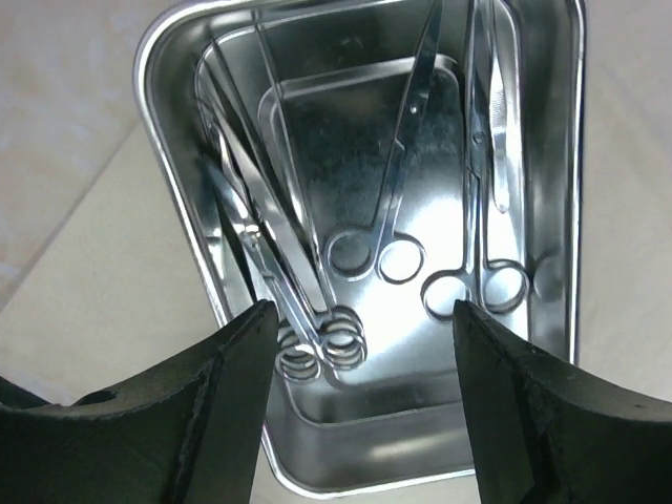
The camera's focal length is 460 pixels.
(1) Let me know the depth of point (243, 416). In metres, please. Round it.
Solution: It's 0.11 m away.
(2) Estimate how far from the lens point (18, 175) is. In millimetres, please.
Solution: 218 mm.
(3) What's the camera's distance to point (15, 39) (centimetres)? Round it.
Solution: It's 20 cm away.
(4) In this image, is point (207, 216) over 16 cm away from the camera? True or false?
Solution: true
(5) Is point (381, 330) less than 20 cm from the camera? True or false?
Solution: false
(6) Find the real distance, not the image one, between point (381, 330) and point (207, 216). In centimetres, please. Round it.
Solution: That's roughly 11 cm.
